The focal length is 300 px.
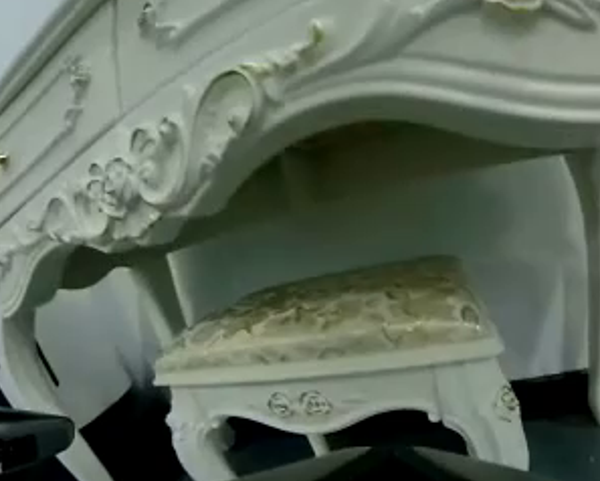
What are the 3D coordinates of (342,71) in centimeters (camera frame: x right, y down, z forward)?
(1.6, -7.7, 13.5)

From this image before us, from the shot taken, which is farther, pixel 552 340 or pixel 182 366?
pixel 552 340

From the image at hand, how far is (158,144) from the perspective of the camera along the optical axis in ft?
0.643

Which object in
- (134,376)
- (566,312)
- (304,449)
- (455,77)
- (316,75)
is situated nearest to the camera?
(455,77)

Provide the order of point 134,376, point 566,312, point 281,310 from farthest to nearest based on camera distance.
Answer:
point 134,376 > point 566,312 > point 281,310

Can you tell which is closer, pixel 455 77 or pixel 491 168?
pixel 455 77

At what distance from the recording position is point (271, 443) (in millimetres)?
710

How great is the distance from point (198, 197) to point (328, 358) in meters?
0.149

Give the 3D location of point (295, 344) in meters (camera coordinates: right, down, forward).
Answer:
(-0.006, 0.084, 0.243)

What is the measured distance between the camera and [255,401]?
0.270 metres

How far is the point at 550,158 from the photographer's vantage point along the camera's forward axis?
42.1 cm

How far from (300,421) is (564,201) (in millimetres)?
551

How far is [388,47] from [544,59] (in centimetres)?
6.3

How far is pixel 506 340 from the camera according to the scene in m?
0.474

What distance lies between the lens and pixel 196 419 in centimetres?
30.6

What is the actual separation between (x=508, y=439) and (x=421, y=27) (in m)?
0.272

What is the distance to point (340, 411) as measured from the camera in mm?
234

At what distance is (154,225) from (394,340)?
0.188m

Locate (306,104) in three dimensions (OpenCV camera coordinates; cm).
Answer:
(0.1, -6.7, 15.1)

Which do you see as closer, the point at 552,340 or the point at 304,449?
the point at 552,340

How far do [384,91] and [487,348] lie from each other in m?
0.177

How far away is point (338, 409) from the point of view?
23.4 cm

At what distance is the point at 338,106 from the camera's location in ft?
0.480
